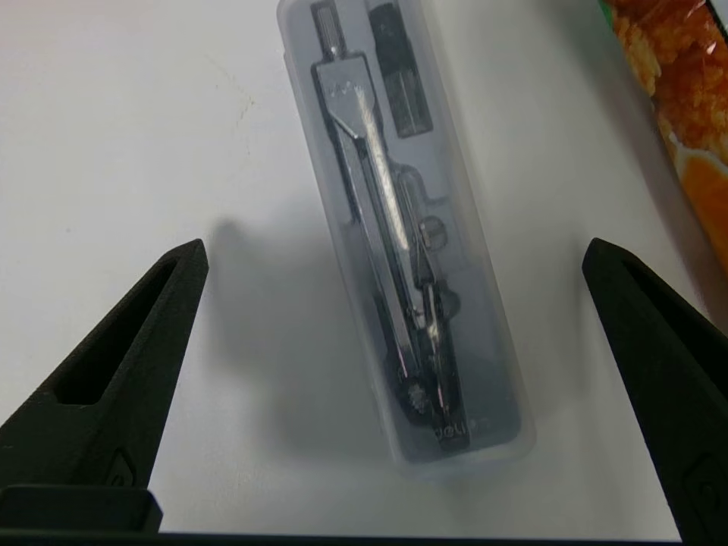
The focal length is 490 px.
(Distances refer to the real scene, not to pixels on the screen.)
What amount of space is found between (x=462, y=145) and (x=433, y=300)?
45 millimetres

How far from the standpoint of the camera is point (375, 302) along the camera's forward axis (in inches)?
4.87

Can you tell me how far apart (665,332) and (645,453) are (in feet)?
0.207

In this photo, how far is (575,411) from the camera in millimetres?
132

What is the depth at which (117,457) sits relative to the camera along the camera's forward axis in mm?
73

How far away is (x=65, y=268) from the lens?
13.7cm

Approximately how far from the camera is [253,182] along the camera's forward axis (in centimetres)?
13.7

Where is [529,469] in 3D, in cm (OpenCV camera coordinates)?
(4.4, 5.3, 13.2)

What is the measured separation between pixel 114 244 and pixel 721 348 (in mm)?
142

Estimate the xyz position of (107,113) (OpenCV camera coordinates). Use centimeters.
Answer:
(-7.4, -4.6, 13.8)

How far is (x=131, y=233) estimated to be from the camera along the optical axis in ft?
0.449

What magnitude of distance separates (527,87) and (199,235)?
0.100 meters

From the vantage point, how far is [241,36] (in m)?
0.138

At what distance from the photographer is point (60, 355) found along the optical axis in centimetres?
13.6
